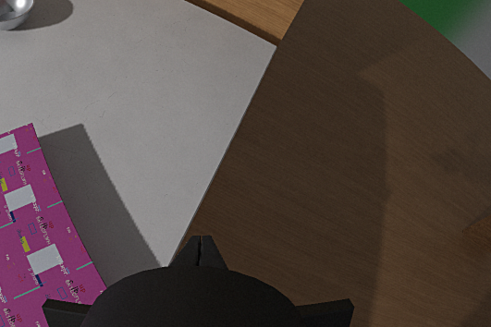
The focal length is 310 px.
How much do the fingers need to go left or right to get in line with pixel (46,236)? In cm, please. 13.7cm to the left
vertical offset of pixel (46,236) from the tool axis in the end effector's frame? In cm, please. 4.0cm down
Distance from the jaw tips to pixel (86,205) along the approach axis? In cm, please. 12.7cm
